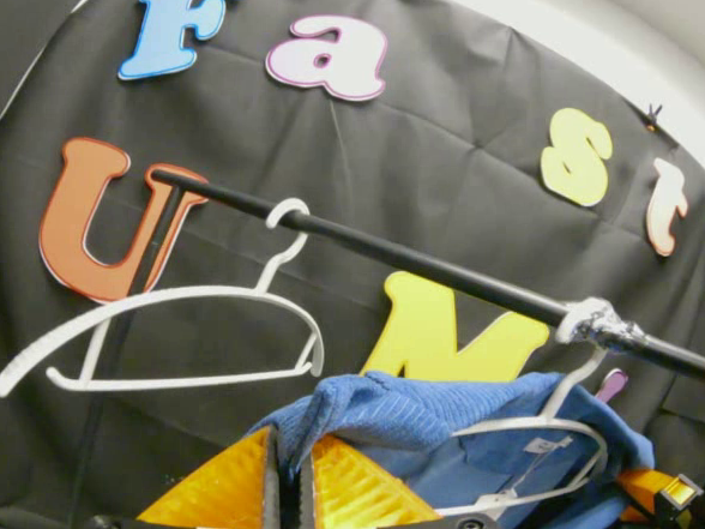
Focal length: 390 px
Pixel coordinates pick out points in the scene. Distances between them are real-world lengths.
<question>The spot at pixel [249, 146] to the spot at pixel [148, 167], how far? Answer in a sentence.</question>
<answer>My estimate is 171 millimetres.</answer>
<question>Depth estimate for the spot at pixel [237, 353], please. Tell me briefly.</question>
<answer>543 millimetres.</answer>
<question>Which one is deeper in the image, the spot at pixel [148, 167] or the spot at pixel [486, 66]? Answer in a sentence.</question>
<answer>The spot at pixel [486, 66] lies farther out.</answer>
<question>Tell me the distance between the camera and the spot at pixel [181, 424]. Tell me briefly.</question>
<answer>Estimated at 518 millimetres.</answer>
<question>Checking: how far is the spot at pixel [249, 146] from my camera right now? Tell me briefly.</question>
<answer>Close to 564 millimetres.</answer>
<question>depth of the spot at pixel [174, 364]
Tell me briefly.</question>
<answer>Somewhere near 521 millimetres.</answer>
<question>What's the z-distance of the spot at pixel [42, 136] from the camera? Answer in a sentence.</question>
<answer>The camera is 467 millimetres from the spot at pixel [42, 136].</answer>
